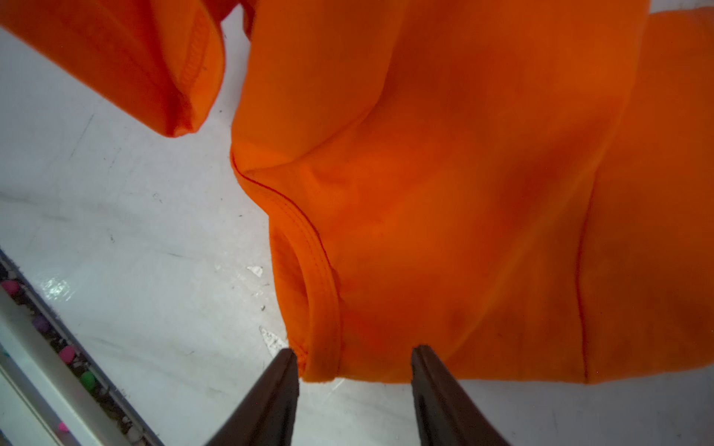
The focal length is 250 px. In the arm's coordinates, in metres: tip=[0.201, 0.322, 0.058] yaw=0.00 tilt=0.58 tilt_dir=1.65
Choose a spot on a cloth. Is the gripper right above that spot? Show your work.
Cloth: pixel (472, 154)
Spot straight below the gripper: (357, 333)
Offset right in the image: about 0.060 m
Offset up in the image: about 0.086 m
Image right, in the arm's axes = (cos(yaw), sin(yaw)) = (cos(0.00), sin(0.00)) = (1.000, 0.000)
Image up, in the arm's axes = (-sin(yaw), cos(yaw)) = (0.000, 1.000)
Move = offset right * image right + offset up * image up = 0.060 * (1.000, 0.000) + 0.086 * (0.000, 1.000) = (0.060, 0.086) m
Goal = tip + move = (0.201, 0.322) + (0.060, 0.086) = (0.261, 0.408) m
Distance to move = sqrt(0.060^2 + 0.086^2) = 0.105 m
Lined up (within 0.02 m)? 0.105 >= 0.02, so no
